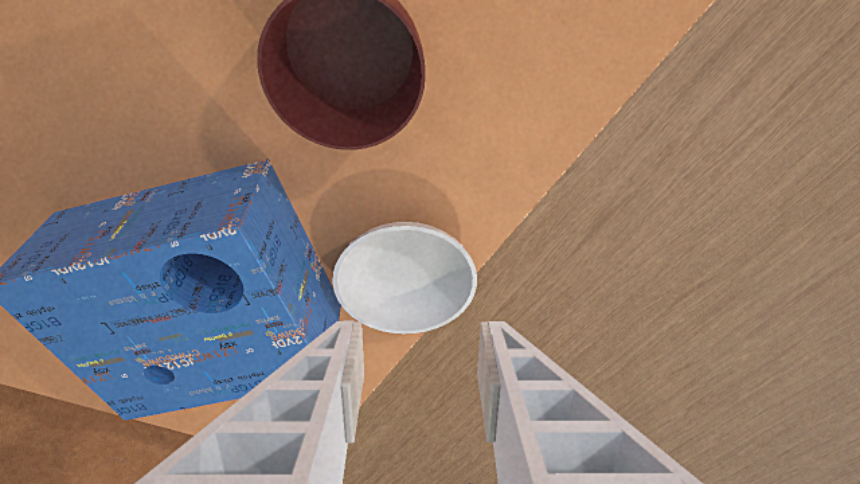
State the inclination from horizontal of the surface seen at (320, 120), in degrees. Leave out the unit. 85
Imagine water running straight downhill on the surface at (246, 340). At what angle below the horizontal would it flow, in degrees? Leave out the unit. 0
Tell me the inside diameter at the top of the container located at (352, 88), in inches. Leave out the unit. 2.9
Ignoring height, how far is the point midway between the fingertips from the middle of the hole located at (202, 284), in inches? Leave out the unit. 5.9
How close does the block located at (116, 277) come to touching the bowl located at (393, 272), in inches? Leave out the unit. 0.4
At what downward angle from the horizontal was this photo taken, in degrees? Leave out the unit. 53
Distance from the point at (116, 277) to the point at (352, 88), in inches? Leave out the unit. 6.3
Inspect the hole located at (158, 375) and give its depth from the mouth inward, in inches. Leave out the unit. 0.3
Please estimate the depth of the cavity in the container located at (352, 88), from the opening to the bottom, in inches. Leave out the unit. 1.5
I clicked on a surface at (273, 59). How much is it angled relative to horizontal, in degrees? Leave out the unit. 85
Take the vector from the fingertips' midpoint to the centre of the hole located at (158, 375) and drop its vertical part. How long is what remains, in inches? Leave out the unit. 9.3
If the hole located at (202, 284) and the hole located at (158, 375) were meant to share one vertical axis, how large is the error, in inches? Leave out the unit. 3.4
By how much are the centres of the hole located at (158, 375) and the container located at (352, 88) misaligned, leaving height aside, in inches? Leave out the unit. 8.6
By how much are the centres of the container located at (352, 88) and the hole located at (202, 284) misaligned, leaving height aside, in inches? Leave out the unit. 5.2
